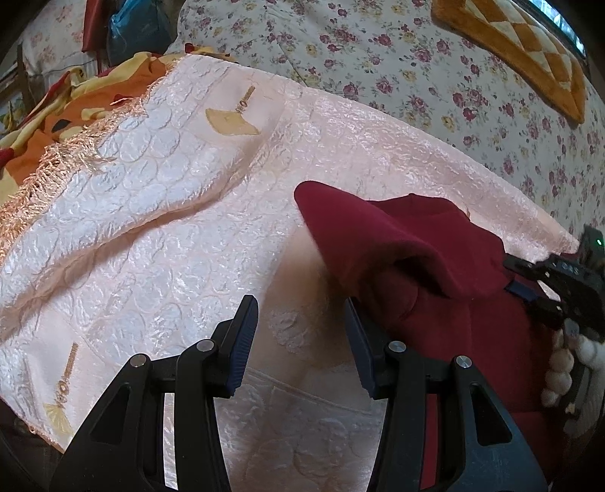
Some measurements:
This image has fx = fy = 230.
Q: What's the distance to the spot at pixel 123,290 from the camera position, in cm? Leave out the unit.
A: 14.3
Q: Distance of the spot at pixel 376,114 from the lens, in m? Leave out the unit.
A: 0.286
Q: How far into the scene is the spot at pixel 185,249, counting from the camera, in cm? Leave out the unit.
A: 17.9
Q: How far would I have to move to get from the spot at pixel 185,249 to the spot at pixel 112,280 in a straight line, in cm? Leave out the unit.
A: 7.1
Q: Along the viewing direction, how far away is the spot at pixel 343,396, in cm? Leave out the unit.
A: 12.0
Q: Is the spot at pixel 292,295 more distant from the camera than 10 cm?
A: Yes.
